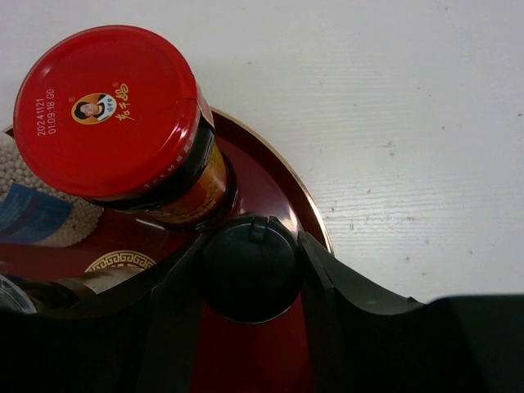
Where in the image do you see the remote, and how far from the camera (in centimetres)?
This image doesn't seem to have a remote in it.

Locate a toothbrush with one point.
This photo doesn't show any toothbrush.

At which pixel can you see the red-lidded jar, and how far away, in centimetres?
(110,110), 11 cm

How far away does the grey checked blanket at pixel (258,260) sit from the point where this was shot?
I can't see the grey checked blanket here.

